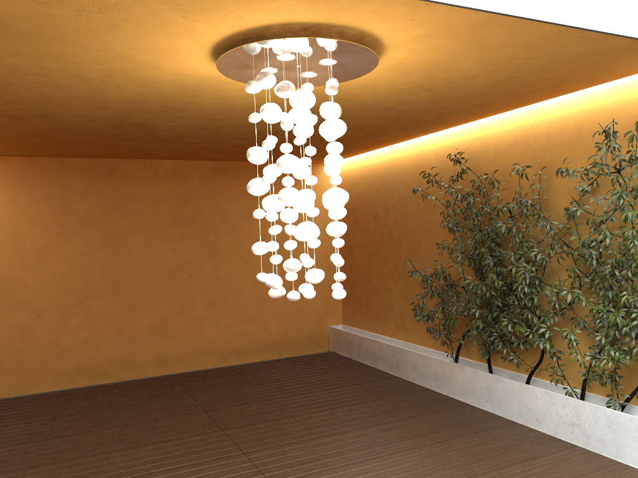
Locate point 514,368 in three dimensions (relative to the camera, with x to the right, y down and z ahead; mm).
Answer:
(1985, 1310, 5598)

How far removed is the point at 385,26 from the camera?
3.01 meters

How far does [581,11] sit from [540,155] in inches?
86.5

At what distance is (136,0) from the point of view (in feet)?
8.40

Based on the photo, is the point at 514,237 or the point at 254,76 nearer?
the point at 254,76

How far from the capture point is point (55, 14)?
2.69 metres

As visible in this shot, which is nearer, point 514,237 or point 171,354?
point 514,237

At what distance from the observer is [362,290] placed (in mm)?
8289

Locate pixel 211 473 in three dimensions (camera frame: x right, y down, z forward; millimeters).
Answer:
(-852, 1865, 4380)

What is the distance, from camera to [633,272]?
14.5 feet

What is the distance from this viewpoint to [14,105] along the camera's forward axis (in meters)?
4.40

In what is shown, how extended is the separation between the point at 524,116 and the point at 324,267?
4.26 m

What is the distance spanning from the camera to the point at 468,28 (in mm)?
3090

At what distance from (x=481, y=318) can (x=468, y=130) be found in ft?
6.77

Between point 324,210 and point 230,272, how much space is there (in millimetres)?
1817

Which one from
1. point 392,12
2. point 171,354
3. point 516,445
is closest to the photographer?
point 392,12

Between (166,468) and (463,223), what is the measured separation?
12.5ft

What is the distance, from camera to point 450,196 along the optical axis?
6.01 m

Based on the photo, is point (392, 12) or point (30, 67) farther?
point (30, 67)

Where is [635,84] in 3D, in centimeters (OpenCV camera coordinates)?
(248, -121, 434)

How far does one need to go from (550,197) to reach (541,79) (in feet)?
4.25

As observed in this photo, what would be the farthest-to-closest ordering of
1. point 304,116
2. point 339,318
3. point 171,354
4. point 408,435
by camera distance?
point 339,318
point 171,354
point 408,435
point 304,116

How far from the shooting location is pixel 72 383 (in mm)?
7184
